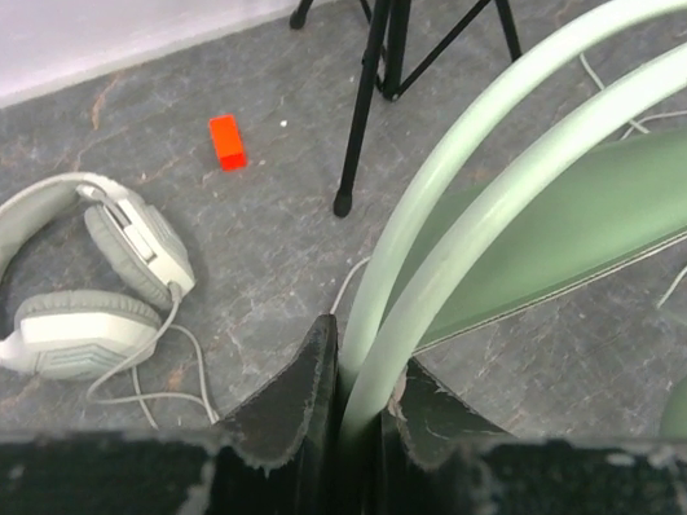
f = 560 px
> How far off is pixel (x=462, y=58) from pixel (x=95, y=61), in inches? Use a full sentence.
The estimated distance from pixel (x=462, y=58) to pixel (x=95, y=61) is 16.8 in.
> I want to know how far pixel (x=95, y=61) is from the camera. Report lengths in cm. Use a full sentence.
Pixel (x=95, y=61) is at a depth of 64.8 cm.
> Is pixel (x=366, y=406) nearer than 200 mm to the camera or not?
yes
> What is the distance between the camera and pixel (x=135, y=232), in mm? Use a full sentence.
From the lens, pixel (x=135, y=232) is about 455 mm away.
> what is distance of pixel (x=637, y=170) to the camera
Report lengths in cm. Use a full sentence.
In this image, the depth of pixel (x=637, y=170) is roughly 10.7 cm.
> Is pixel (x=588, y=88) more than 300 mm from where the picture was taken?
yes
